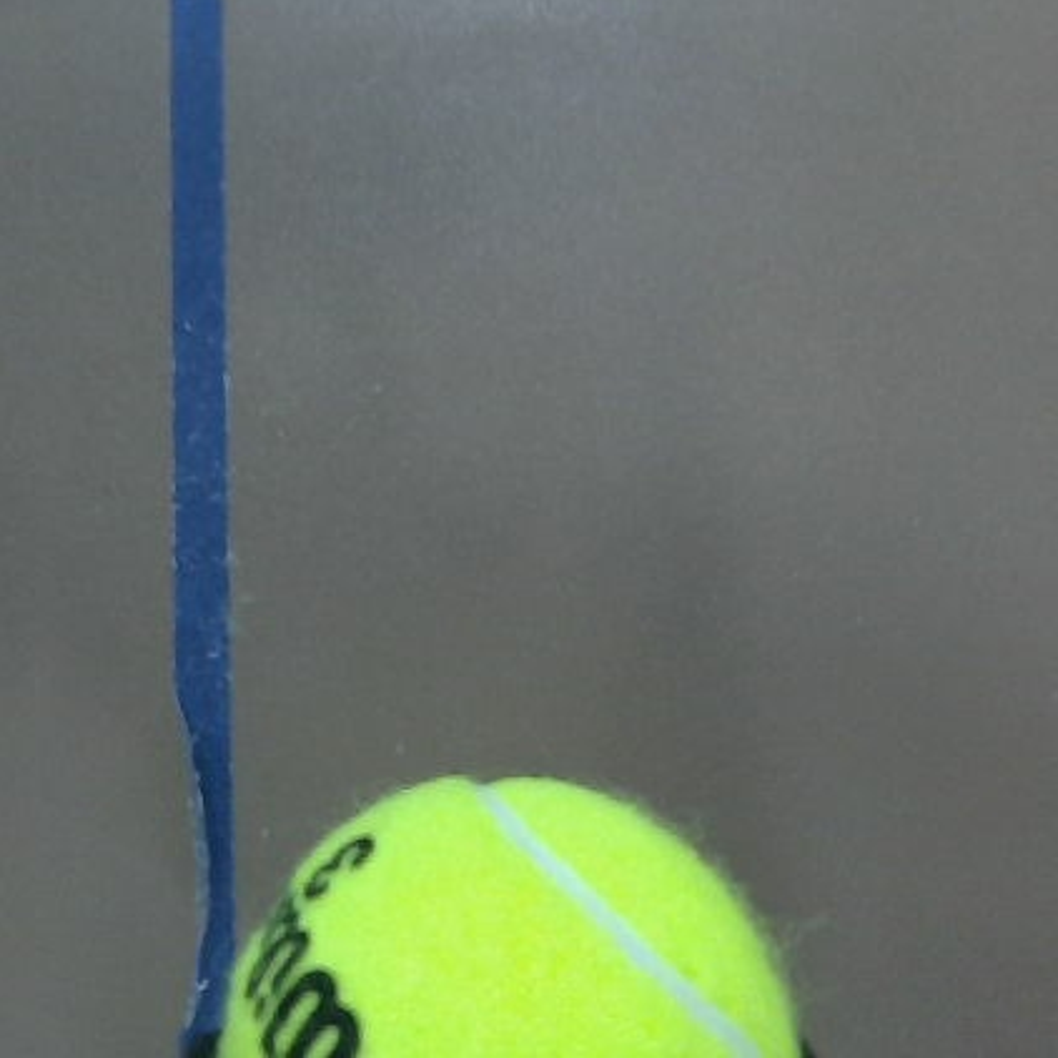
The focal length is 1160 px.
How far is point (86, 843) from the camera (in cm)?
20.5
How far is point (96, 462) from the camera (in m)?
0.214
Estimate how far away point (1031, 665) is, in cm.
21.1
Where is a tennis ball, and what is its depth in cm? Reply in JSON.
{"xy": [522, 918], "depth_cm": 8.5}
